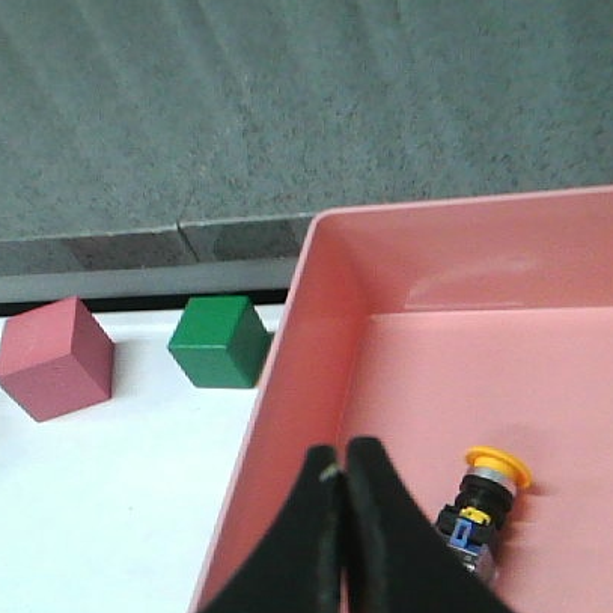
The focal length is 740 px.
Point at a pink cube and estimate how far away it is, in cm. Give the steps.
Location: (54, 357)
Endpoints: (36, 310), (70, 411)
Size in pixels = √((70 − 36)² + (411 − 310)²) = 107 px
Physical size ≈ 8.0 cm
Depth = focal length × physical size ÷ size in pixels = 740 × 8.0 ÷ 107 = 55.3 cm
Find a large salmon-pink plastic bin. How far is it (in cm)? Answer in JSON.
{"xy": [561, 329], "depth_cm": 49.4}
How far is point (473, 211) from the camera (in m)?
0.46
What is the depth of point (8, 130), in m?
0.70
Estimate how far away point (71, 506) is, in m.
0.51
